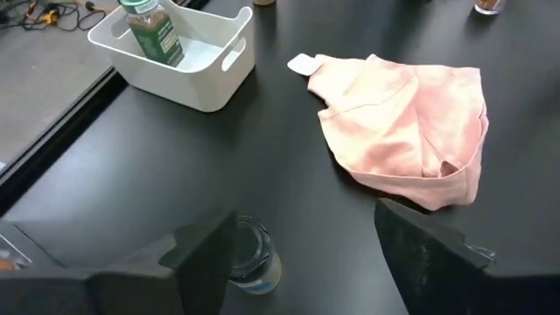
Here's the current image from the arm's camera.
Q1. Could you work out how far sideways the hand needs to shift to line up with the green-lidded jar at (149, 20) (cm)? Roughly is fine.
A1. 19 centimeters to the left

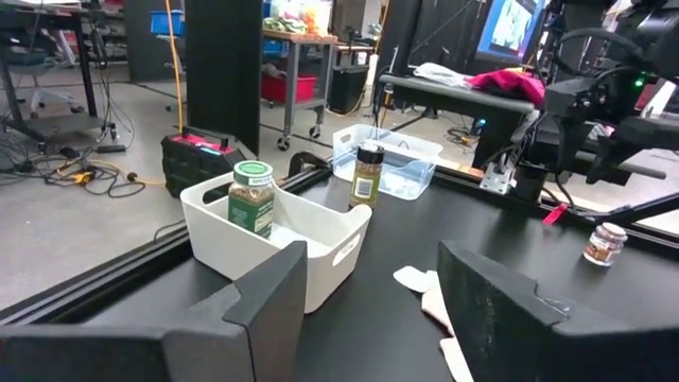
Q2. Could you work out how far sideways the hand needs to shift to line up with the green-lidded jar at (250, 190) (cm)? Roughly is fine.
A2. 12 centimeters to the left

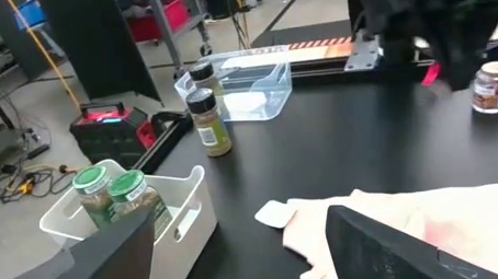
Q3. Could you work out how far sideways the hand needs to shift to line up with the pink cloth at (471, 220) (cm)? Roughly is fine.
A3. 24 centimeters to the right

